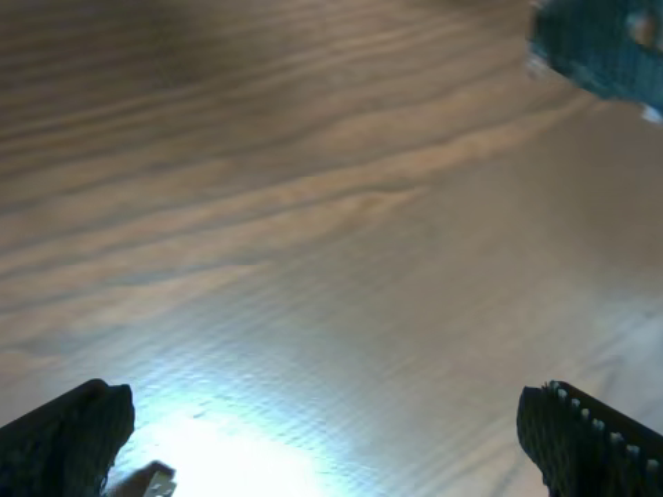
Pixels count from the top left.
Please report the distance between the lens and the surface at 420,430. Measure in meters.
About 0.260 m from the camera.
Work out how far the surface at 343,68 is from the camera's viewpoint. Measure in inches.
Its depth is about 9.1 in.
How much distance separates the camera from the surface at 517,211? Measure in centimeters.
Roughly 28.3 cm from the viewpoint.
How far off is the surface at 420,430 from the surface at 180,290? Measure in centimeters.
It comes to 15.8 cm.
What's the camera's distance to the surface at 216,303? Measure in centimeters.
The camera is 20.9 cm from the surface at 216,303.
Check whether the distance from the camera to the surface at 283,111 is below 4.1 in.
No
